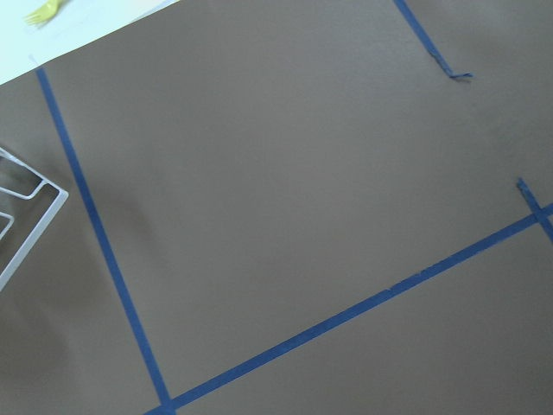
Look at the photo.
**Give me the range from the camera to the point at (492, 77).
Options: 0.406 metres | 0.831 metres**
0.406 metres

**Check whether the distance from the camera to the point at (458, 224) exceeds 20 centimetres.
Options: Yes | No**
Yes

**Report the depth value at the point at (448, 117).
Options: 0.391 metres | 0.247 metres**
0.391 metres

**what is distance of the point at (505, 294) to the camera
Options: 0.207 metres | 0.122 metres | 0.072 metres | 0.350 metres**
0.350 metres

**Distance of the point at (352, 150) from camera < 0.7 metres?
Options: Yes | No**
Yes

